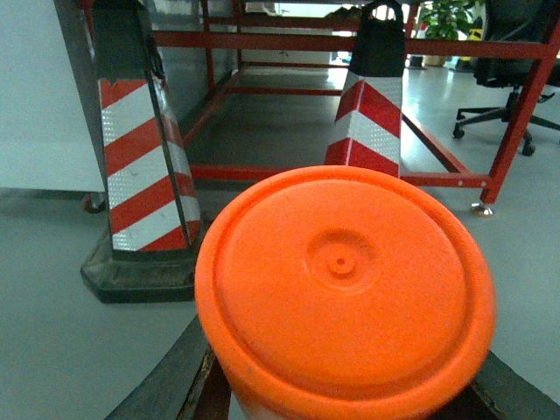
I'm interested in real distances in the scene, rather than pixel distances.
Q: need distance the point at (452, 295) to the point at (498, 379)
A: That's roughly 2.0 centimetres.
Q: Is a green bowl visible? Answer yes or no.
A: No.
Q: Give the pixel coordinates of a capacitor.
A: There isn't a capacitor in this view.
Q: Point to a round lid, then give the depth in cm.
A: (345, 289), 6.3 centimetres
